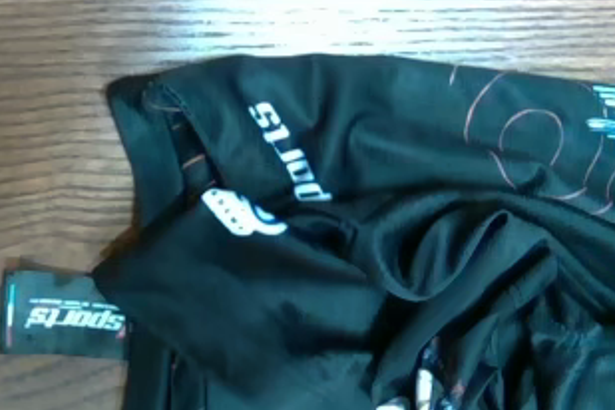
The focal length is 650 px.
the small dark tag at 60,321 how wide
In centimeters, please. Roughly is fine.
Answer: 3 cm.
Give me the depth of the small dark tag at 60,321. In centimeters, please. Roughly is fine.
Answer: 22 cm.
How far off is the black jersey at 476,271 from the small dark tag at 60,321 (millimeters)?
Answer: 145 mm.
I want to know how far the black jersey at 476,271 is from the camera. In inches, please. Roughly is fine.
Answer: 9 in.
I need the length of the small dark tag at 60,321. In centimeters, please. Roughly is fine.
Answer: 4 cm.
